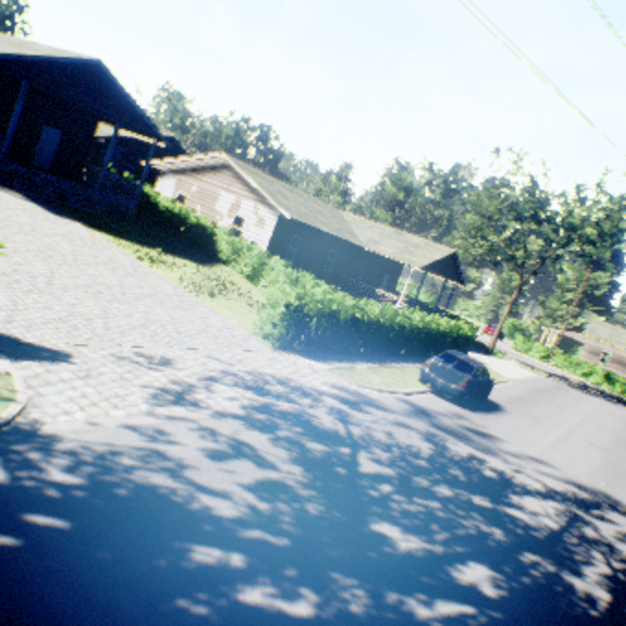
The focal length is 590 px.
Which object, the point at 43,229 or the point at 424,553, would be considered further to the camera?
the point at 43,229

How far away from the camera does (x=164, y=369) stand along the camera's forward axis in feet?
42.3

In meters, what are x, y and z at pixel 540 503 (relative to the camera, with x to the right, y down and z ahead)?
(5.25, 4.39, 13.64)

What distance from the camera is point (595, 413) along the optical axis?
3545cm

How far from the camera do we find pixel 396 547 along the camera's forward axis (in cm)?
886

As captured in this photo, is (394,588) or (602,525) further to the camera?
(602,525)

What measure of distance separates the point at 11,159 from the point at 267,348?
766 inches

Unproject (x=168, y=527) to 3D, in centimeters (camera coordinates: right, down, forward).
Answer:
(-174, 258, 715)

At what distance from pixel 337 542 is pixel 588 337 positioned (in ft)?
225

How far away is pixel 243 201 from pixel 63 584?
3123cm

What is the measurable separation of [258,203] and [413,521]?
89.4ft

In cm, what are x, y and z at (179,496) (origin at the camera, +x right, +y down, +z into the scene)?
(-179, 246, 795)

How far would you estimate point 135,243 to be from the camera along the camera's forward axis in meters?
26.6

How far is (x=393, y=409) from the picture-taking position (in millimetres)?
17242

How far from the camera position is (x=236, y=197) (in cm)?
3569

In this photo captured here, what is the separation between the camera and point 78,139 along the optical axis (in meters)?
32.8

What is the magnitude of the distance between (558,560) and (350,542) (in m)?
4.66

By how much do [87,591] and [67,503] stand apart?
1478 millimetres

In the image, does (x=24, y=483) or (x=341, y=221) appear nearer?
(x=24, y=483)

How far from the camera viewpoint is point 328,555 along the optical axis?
311 inches

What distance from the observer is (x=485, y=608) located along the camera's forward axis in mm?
8065

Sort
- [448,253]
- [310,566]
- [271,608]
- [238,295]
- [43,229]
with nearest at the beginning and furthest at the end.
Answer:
[271,608], [310,566], [43,229], [238,295], [448,253]

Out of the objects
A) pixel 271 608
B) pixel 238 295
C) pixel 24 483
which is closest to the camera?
pixel 271 608
